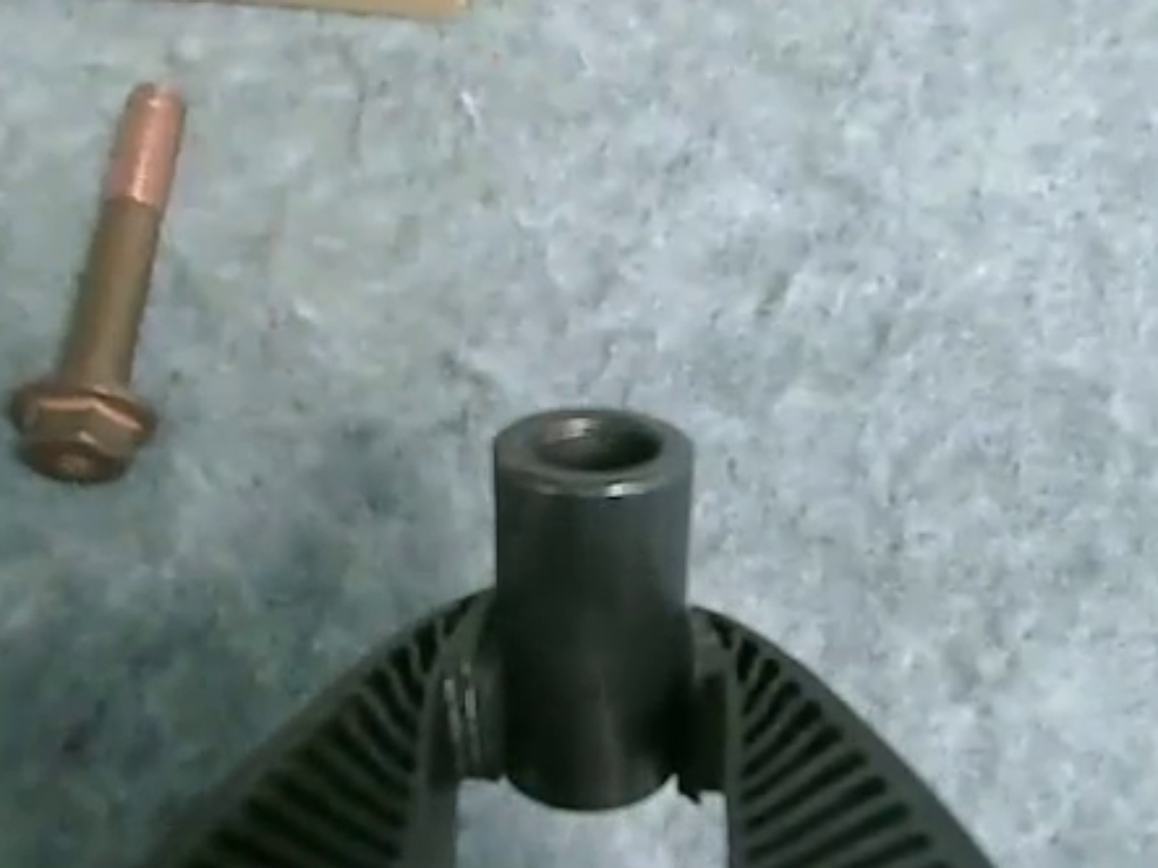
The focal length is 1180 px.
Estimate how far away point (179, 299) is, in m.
0.194
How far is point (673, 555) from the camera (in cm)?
11.2
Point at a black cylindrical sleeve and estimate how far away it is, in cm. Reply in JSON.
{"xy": [589, 563], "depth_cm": 10.7}
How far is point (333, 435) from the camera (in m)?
0.184
